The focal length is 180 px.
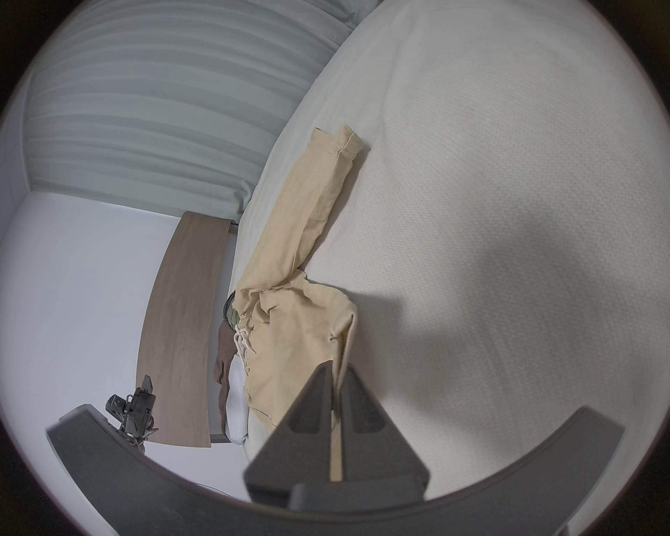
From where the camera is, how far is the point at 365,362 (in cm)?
11.5

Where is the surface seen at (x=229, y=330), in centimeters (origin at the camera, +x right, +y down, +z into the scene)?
(-33.3, 19.5, 50.7)

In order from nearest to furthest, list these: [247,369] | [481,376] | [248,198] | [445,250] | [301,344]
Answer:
[481,376]
[445,250]
[301,344]
[247,369]
[248,198]

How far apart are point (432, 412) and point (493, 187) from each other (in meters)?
0.119

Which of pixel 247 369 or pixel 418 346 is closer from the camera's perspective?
pixel 418 346

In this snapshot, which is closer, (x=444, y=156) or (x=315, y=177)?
(x=444, y=156)

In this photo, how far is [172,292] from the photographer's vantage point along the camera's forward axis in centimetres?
85.3

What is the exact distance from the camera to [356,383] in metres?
0.071

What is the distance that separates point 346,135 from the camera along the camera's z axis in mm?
137

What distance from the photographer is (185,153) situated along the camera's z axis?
81.0cm

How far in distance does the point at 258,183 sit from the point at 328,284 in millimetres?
1163

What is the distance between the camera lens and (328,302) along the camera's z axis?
147 millimetres

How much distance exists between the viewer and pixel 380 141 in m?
0.141

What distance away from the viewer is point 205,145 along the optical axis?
2.764ft

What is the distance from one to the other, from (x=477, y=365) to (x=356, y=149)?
176 millimetres

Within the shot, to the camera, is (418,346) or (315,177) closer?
(418,346)

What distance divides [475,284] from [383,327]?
2.36 inches

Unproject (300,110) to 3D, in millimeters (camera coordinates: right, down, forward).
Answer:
(-142, -680, 615)

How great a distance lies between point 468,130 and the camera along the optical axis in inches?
2.98

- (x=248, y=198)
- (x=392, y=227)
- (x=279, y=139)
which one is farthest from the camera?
(x=248, y=198)

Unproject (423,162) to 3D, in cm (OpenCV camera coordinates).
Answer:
(6.0, -7.1, 10.4)

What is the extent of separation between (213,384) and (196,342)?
245 mm

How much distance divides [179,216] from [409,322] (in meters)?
1.693
